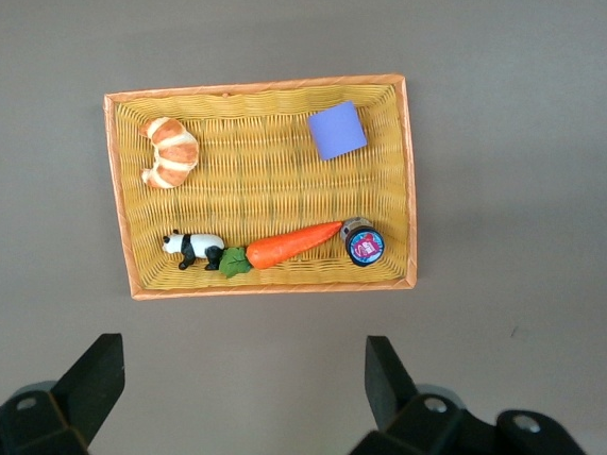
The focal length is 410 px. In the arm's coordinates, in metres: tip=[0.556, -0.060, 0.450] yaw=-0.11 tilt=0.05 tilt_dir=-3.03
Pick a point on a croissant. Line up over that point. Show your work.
Croissant: pixel (175, 147)
Where the gripper would land: (278, 216)
Error right in the picture ≈ -0.135 m
Error up in the picture ≈ 0.103 m
Picture right, in the arm's axes = (cos(yaw), sin(yaw)) = (cos(-0.11), sin(-0.11)) = (0.994, -0.110)
Picture up, in the arm's axes = (-sin(yaw), cos(yaw)) = (0.110, 0.994)
Move = error right · picture right + error up · picture up = -0.135 · (0.994, -0.110) + 0.103 · (0.110, 0.994) = (-0.123, 0.117) m
Goal = tip + move = (0.556, -0.060) + (-0.123, 0.117) = (0.433, 0.057) m
Length of the move = √((-0.123)² + 0.117²) = 0.170 m
Lined up to begin with (within 0.02 m)? 0.170 ≥ 0.02, so no
